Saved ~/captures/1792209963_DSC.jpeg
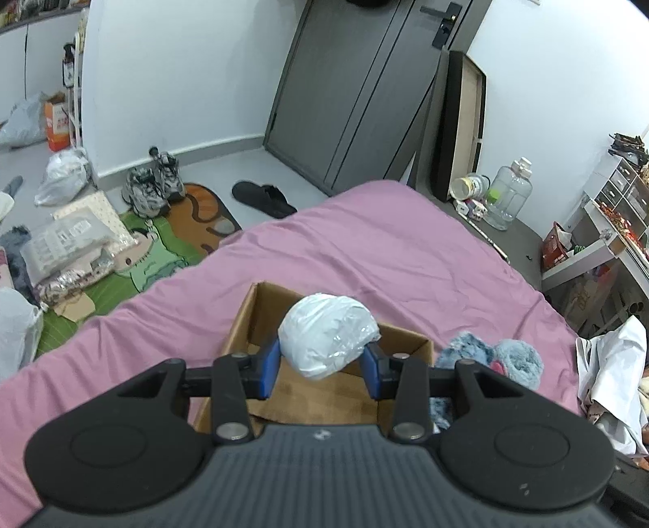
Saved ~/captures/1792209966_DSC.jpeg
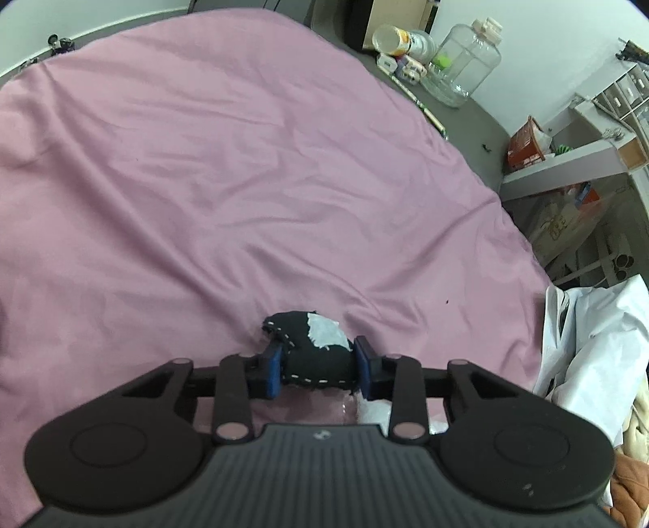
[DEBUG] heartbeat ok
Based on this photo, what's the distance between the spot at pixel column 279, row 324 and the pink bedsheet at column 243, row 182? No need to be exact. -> Around 10 cm.
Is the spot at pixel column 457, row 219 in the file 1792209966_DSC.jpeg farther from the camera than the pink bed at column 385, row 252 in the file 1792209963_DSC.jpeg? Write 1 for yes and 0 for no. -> 0
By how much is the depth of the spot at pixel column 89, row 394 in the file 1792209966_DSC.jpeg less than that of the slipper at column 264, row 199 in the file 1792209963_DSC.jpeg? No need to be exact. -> 103 cm.
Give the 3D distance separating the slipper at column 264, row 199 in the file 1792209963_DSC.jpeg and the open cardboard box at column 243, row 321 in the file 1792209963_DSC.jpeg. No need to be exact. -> Around 99 cm.
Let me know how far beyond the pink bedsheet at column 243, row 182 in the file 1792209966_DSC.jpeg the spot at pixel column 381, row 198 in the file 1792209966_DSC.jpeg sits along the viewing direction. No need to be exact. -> Around 5 cm.
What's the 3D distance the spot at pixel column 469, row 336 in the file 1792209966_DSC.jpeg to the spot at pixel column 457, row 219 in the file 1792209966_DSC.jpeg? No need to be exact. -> Around 11 cm.
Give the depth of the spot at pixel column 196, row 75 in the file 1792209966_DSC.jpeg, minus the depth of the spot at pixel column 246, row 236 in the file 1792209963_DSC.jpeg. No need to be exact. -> -20 cm.
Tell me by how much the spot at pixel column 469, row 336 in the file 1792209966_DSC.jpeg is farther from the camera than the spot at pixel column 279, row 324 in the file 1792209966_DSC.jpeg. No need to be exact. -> Around 9 cm.
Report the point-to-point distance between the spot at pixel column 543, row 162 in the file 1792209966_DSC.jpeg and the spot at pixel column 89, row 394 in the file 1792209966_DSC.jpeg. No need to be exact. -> Around 62 cm.
